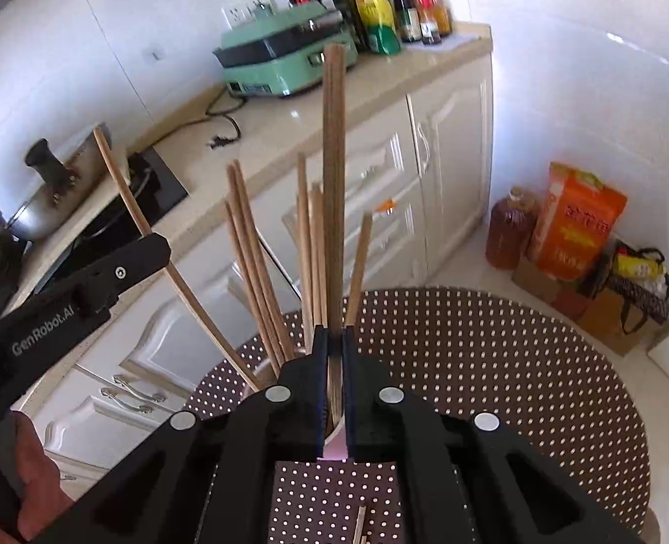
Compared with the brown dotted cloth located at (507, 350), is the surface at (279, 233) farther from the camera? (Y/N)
Y.
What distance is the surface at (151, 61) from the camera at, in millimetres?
It's roughly 601 millimetres from the lens.
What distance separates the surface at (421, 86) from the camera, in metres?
About 0.536 metres.
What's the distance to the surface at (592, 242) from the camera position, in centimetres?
Roughly 70.0 centimetres.
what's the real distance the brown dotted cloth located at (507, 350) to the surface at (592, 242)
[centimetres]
The distance is about 77.0 centimetres.
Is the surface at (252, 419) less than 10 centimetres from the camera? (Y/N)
Y.
